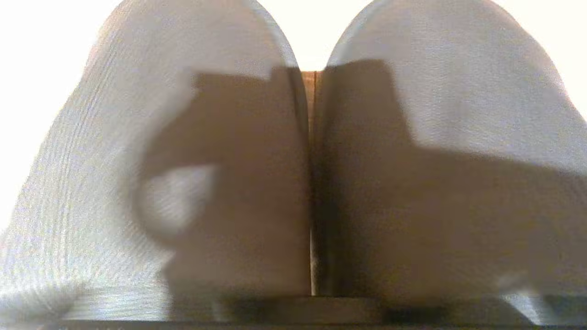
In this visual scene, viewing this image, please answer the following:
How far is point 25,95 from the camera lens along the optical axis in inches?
5.69

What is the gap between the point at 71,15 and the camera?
142mm

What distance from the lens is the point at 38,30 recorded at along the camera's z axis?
5.62 inches

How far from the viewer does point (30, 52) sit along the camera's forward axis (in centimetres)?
14.3

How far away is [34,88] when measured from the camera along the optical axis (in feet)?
0.475

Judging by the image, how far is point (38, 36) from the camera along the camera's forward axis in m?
0.143
